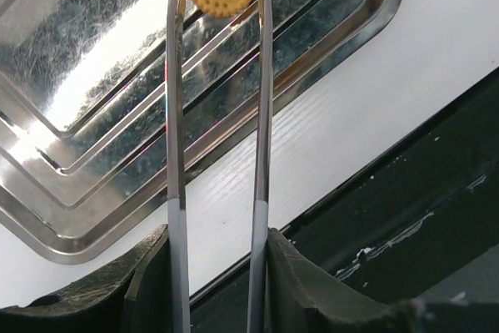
Determine if the end effector, advanced 200 mm along its pointing direction, would still be short of the round orange biscuit. (yes/no)
Answer:
No
Gripper aimed at the round orange biscuit, within 40 mm? (yes/no)
Answer:
Yes
